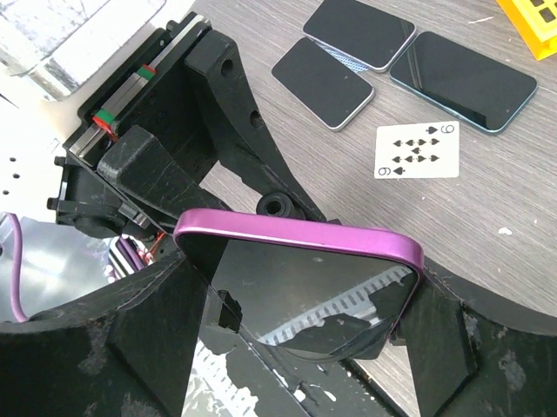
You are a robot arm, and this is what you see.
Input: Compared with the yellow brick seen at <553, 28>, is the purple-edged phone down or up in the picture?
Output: down
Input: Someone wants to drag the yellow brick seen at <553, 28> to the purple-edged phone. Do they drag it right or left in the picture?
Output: left
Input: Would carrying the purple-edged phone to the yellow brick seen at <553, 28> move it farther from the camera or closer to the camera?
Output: farther
